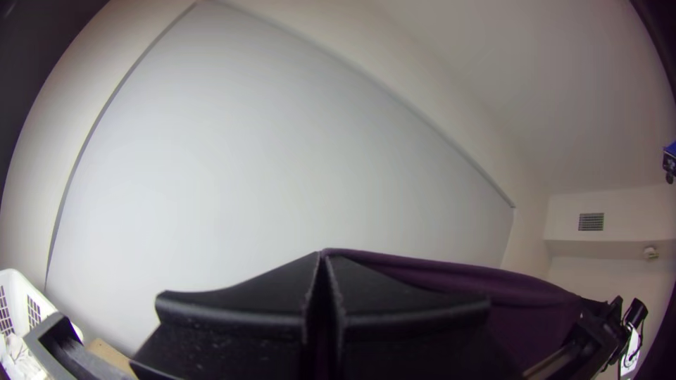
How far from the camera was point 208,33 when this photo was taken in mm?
708

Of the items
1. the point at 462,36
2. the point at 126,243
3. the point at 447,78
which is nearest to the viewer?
the point at 126,243

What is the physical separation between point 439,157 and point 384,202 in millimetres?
318

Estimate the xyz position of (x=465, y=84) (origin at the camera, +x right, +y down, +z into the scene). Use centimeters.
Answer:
(67.9, -51.8, 91.4)

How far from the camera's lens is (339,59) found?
2.671 ft

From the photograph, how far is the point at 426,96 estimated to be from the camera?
34.14 inches

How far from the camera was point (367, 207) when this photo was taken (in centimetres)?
77.9

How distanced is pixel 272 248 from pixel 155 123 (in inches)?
22.08

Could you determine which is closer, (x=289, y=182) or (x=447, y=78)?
(x=289, y=182)

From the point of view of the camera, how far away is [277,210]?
2.333ft

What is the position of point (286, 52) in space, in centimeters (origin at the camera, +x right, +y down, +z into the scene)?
(-12.4, -51.8, 77.2)

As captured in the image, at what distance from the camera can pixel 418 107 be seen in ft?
2.79

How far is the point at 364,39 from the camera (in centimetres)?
82.2

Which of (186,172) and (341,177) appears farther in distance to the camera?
(341,177)

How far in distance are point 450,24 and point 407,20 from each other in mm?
187

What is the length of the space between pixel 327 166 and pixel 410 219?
1.137ft

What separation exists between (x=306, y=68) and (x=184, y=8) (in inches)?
25.40

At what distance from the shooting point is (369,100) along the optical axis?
82.6 centimetres

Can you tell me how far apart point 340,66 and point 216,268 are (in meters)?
0.81

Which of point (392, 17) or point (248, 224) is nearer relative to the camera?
point (248, 224)

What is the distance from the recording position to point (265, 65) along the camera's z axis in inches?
29.46

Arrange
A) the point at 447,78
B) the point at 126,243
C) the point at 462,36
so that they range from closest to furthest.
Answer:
the point at 126,243
the point at 462,36
the point at 447,78

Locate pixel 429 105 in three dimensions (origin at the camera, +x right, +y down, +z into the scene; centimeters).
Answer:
(43.7, -36.1, 86.6)
